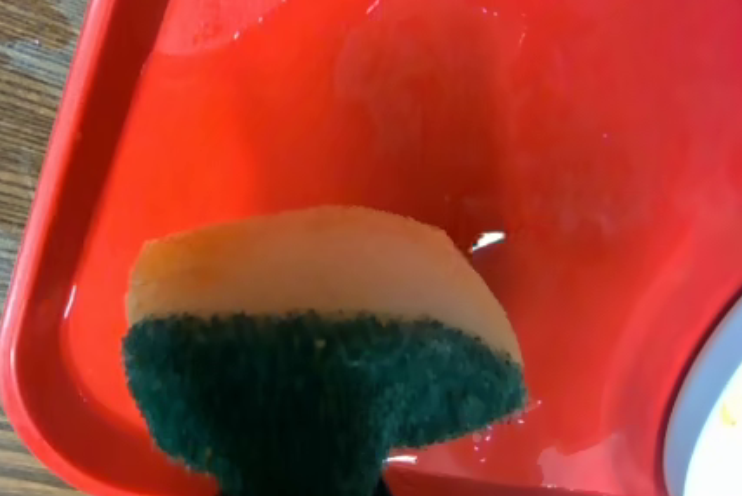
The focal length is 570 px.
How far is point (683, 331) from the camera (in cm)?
20.7
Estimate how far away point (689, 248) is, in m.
0.192
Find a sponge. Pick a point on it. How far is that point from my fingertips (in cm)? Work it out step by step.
Where the fingertips would meet: pixel (301, 452), depth ≈ 9.5 cm
Sponge: pixel (324, 345), depth ≈ 6.7 cm
Forward = object depth - fingertip depth = 6.7 - 9.5 = -2.8 cm
Right of the fingertips ≈ 0.3 cm
Down from the fingertips ≈ -2.3 cm
Distance = sqrt(forward^2 + right^2 + down^2) = sqrt((-2.8)^2 + 0.3^2 + (-2.3)^2) = 3.6 cm
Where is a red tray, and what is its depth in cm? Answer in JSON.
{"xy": [520, 86], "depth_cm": 15.2}
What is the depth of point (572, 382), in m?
0.203
